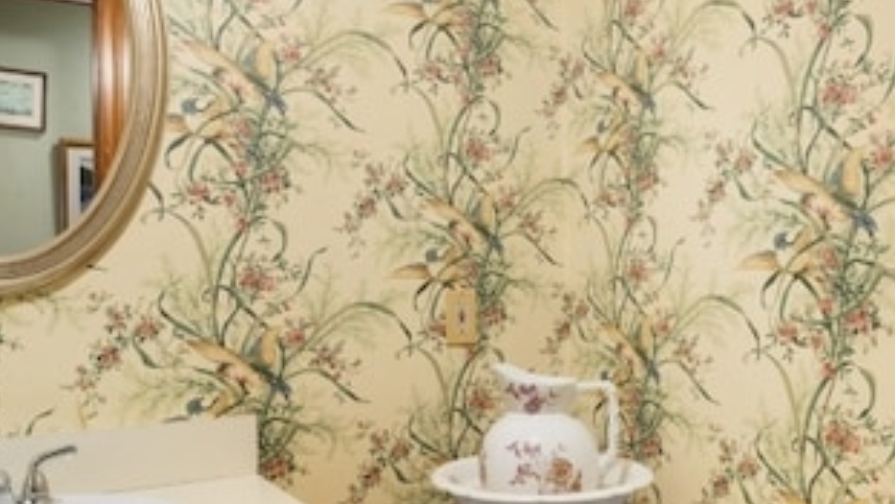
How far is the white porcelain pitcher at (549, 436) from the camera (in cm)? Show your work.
Edges: (482, 438), (620, 438)
Real size ≈ 21.5 cm
Apparent size = 620 - 482 = 138 px
Focal length ≈ 830 px
Depth = focal length * real size / apparent size = 830 * 21.5 / 138 = 129.3 cm
